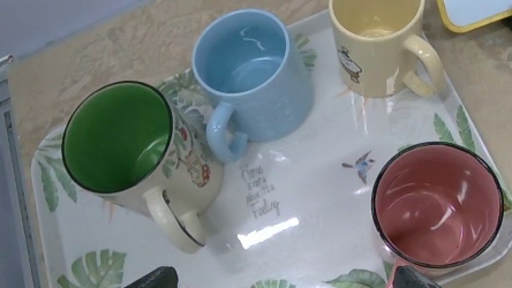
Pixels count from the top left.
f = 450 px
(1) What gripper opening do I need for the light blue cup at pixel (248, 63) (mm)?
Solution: Just about 86 millimeters.
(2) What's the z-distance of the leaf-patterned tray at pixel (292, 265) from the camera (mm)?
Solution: About 424 millimeters from the camera.
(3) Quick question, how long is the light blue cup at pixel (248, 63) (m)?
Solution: 0.12 meters end to end.
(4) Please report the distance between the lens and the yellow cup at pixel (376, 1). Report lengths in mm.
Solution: I'd estimate 417 millimeters.
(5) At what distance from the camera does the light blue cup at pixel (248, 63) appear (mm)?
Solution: The depth is 469 millimeters.
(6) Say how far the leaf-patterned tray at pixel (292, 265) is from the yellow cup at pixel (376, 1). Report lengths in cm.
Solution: They're about 26 centimeters apart.
